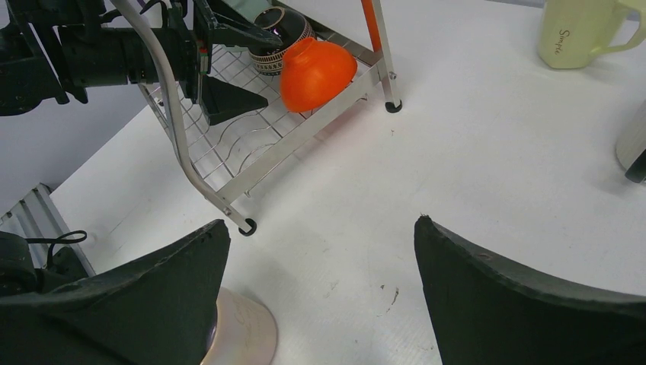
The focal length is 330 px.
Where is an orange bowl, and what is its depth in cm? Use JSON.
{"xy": [319, 68], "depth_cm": 39.4}
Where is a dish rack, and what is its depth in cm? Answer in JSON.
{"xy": [238, 148], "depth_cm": 45.8}
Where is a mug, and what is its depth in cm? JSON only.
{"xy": [582, 22], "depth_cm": 34.7}
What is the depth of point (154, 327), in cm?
8.4
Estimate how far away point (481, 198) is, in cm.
36.0
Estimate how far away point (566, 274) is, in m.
0.300
